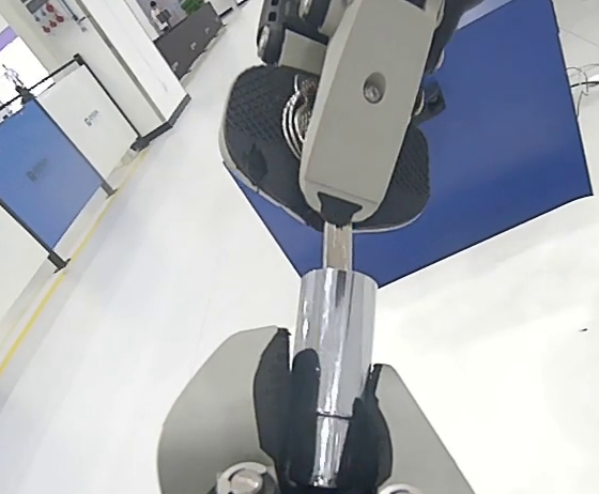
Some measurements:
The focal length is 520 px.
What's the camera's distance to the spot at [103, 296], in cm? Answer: Approximately 331.5 cm.
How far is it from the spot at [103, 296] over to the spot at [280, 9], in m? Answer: Approximately 3.399 m.
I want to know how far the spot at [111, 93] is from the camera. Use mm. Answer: Approximately 6378 mm.
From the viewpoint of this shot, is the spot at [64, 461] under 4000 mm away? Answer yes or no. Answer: Yes.
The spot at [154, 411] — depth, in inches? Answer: Approximately 75.3 in.
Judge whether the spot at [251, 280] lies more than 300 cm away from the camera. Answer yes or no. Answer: No.
